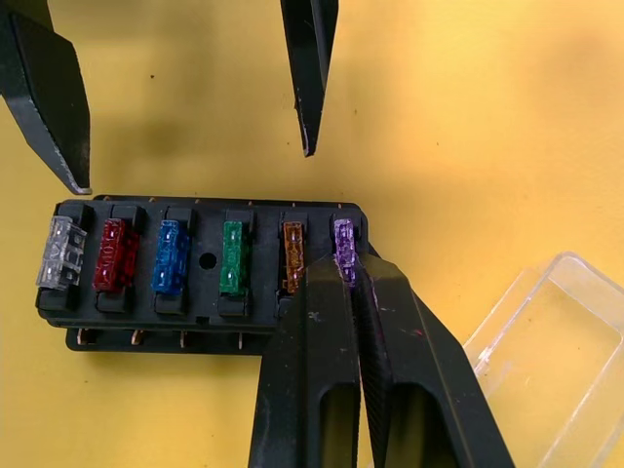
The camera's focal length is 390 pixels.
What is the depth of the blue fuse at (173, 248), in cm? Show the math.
Real span ≈ 2.0 cm
Opposite edges: (166, 294), (178, 222)
Span in the image = √((178 - 166)² + (294 - 222)²) = 73 px
Depth = focal length · real span / span in the image = 390 · 2.0 / 73 = 10.7 cm
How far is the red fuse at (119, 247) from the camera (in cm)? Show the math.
Real span ≈ 2.0 cm
Opposite edges: (111, 291), (124, 220)
Span in the image = √((124 - 111)² + (291 - 220)²) = 72 px
Depth = focal length · real span / span in the image = 390 · 2.0 / 72 = 10.8 cm
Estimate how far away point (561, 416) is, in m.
0.114
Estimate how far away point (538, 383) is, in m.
0.117
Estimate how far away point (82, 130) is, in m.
0.120
